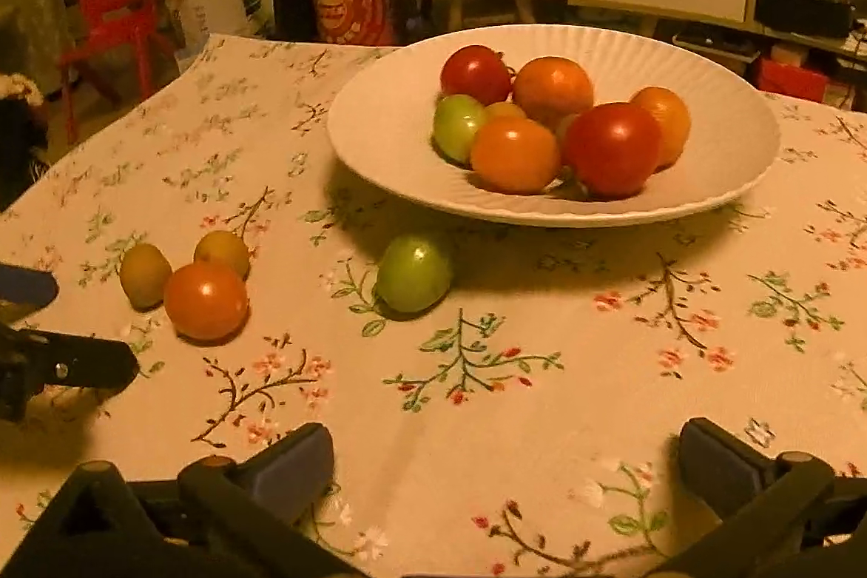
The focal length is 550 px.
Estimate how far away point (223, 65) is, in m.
0.43
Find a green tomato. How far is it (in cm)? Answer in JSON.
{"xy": [413, 280], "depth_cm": 18.8}
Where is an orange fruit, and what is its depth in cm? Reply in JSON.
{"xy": [668, 109], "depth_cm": 21.9}
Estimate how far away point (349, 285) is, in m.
0.21
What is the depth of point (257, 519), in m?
0.07
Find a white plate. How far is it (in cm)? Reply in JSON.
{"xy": [381, 119], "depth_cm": 24.8}
